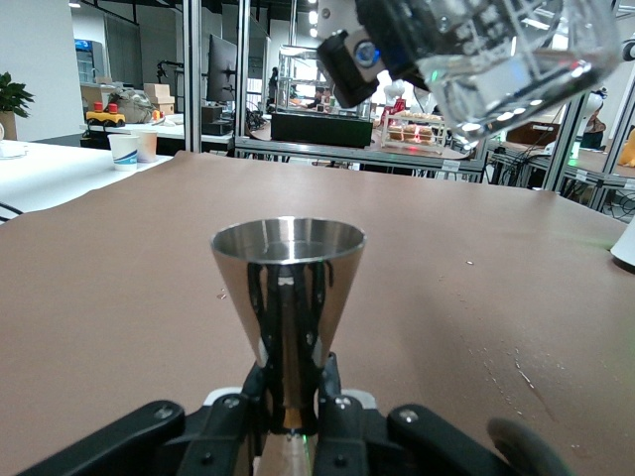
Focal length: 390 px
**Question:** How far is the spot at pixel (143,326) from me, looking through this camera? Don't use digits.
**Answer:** Fourteen inches

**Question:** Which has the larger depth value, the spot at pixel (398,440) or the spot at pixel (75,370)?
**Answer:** The spot at pixel (75,370)

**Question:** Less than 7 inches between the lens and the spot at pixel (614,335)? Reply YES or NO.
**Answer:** NO

